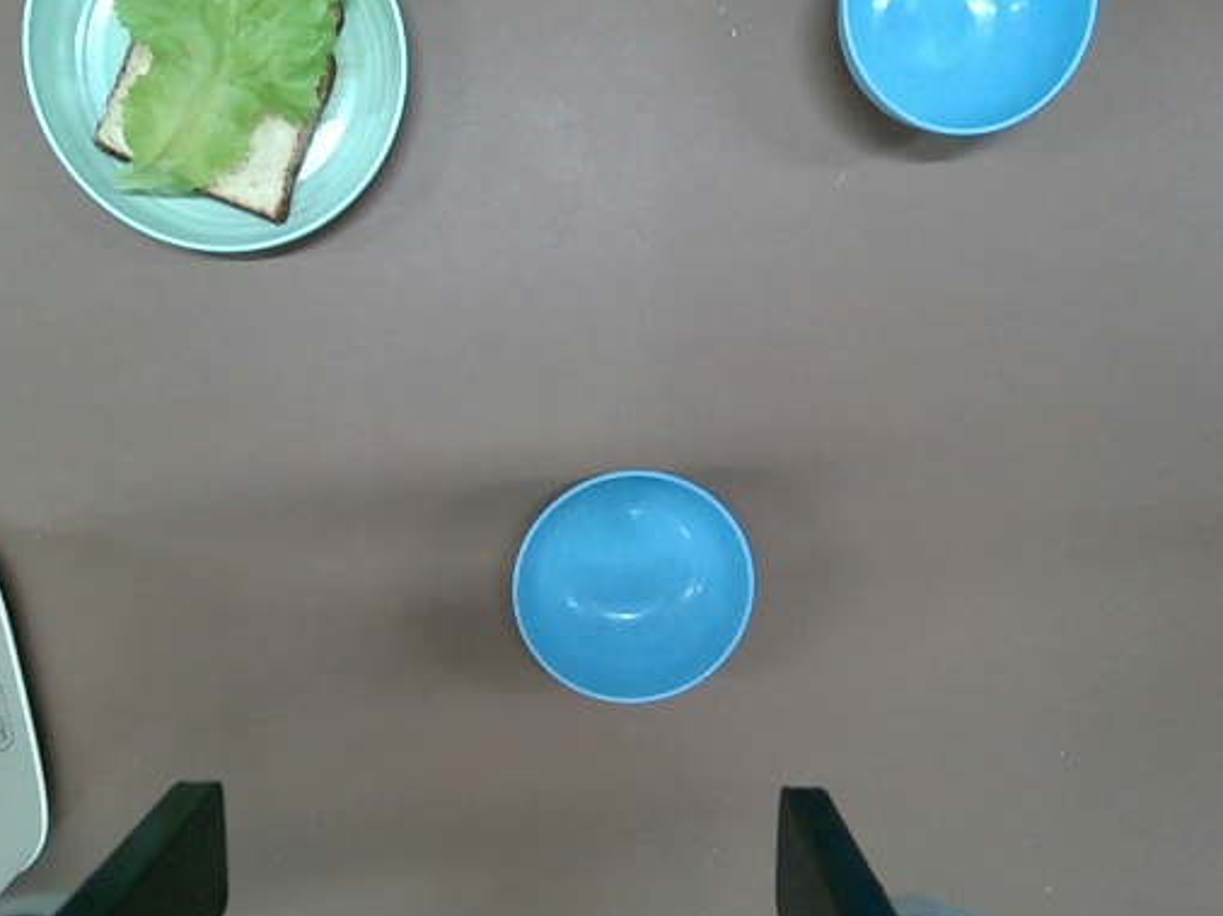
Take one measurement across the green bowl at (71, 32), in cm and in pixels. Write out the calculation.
Actual size ≈ 19.9 cm
Opposite edges: (25, 58), (407, 58)
Size in the image = 407 - 25 = 382 px
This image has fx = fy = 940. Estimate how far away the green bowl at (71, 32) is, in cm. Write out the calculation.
Depth = focal length × actual size / size in the image = 940 × 19.9 / 382 = 49.0 cm
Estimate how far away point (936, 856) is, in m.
0.61
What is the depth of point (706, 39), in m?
0.52
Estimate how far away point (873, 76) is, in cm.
51.2
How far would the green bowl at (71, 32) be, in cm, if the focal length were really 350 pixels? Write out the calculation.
Depth = focal length × actual size / size in the image = 350 × 19.9 / 382 = 18.2 cm
